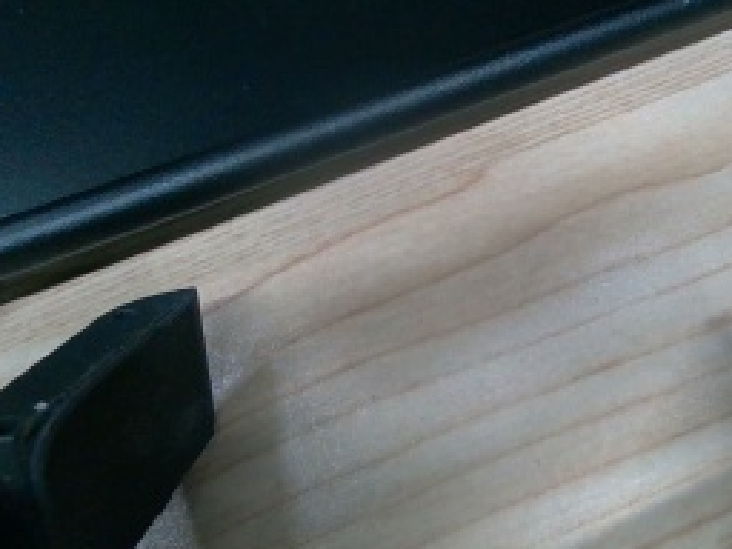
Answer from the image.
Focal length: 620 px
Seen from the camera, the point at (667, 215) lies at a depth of 13 cm.
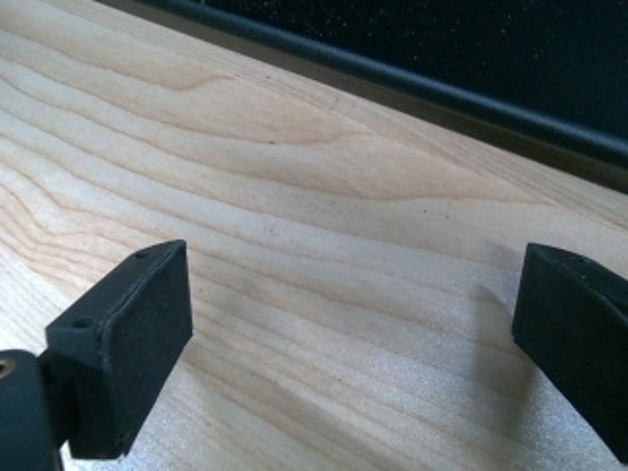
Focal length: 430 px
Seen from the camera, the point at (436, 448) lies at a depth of 12 cm.
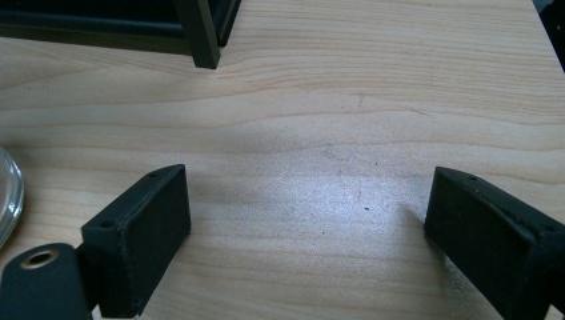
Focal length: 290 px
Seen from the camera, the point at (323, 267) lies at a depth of 13 cm.
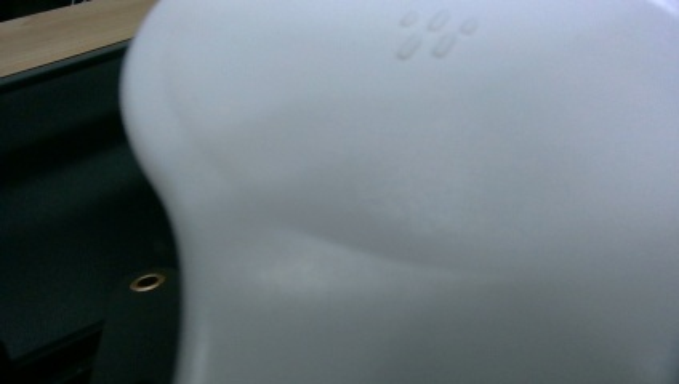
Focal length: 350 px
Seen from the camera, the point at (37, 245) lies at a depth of 15 cm.
